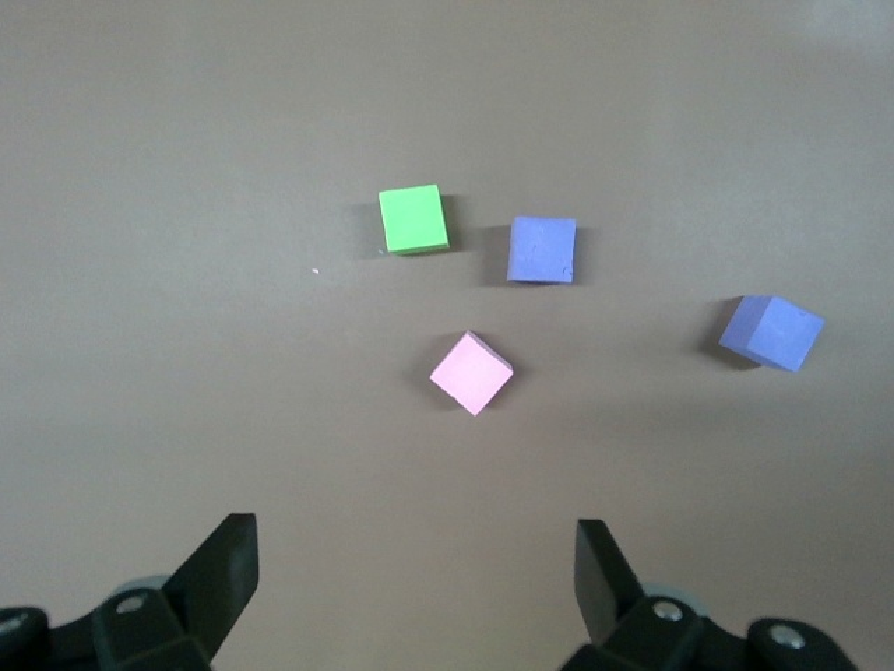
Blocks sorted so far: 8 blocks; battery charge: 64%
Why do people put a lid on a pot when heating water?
A lid keeps the heat in, so the water boils sooner.
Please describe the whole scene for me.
A few plain coloured blocks are spread out on a smooth grey surface, seen from above. The two black fingers of a gripper reach in from the bottom of the photo. The rest of the surface is mostly bare.
Forward distance along the gripper's axis, fingertips to the green cube near (415, 218)?
0.387m.
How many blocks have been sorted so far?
So far, 8 blocks have been sorted.
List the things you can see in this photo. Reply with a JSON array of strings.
["green block", "blue block", "blue block", "pink block", "black gripper fingers", "grey surface"]
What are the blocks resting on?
A plain grey surface.
